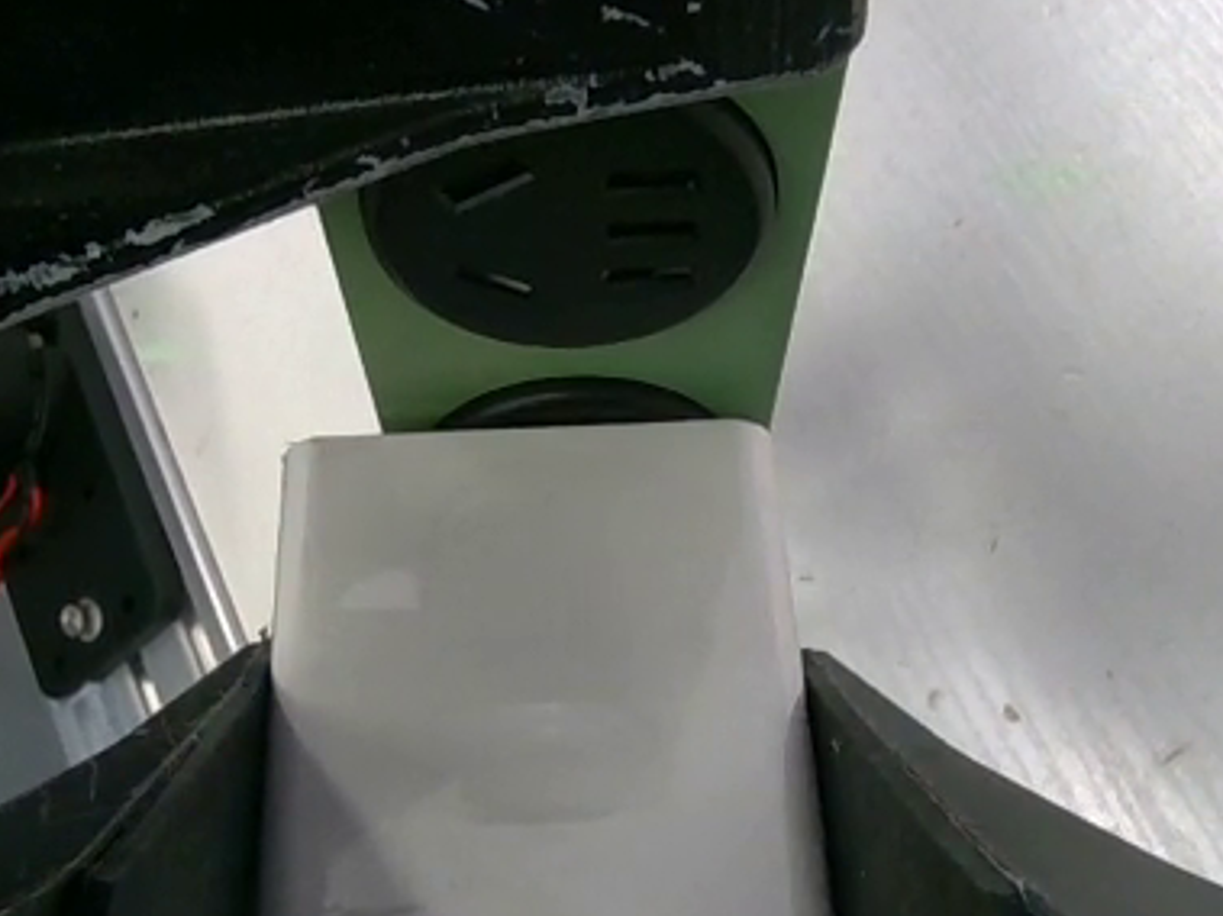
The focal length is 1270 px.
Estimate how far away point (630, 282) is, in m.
0.12
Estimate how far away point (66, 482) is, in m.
0.40
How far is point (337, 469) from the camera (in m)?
0.14
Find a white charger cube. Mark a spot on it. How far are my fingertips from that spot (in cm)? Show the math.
Where the fingertips would meet: at (546, 679), depth ≈ 14.9 cm
White charger cube: at (543, 746), depth ≈ 12.2 cm
Forward = object depth − fingertip depth = 12.2 − 14.9 = -2.7 cm
Right of the fingertips ≈ 0.0 cm
Down from the fingertips ≈ 0.3 cm
Straight-line distance = √(forward² + right² + down²) = √((-2.7)² + 0.0² + 0.3²) = 2.7 cm
